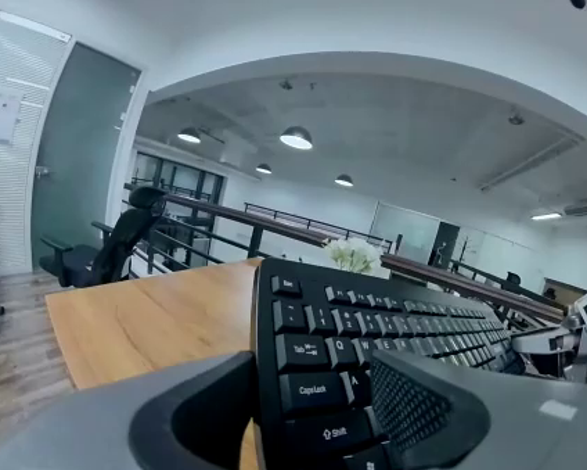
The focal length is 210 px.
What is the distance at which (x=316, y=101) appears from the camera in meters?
3.701

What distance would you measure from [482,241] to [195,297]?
22.939ft

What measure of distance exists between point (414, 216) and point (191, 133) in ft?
20.381

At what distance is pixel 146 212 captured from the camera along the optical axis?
118.6 centimetres

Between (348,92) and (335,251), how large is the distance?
3683mm

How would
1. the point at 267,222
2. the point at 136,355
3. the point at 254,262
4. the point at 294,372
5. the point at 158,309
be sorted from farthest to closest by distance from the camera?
the point at 267,222 > the point at 254,262 > the point at 158,309 > the point at 136,355 > the point at 294,372

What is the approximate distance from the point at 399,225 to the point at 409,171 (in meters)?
1.603

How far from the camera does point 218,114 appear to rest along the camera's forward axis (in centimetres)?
509.4

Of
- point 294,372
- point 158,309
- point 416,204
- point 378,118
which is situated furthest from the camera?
point 416,204

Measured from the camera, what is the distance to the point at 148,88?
6.736 ft

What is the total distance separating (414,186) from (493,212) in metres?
2.431

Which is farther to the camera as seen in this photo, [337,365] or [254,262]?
[254,262]

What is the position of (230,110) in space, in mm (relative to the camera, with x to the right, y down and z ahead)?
(-1595, -3091, 4772)

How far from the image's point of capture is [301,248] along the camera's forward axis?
20.686 feet

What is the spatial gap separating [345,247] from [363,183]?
5.876 meters

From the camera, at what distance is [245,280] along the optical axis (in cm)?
84.6

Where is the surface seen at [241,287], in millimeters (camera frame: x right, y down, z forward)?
(-200, 198, 774)

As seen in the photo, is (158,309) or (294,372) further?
(158,309)

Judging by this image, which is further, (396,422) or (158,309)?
(158,309)

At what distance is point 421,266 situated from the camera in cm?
95.1

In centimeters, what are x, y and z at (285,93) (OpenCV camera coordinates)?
(-19.3, -273.7, 367.7)

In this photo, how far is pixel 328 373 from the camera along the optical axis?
0.089 m

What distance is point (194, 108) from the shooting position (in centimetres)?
459.2
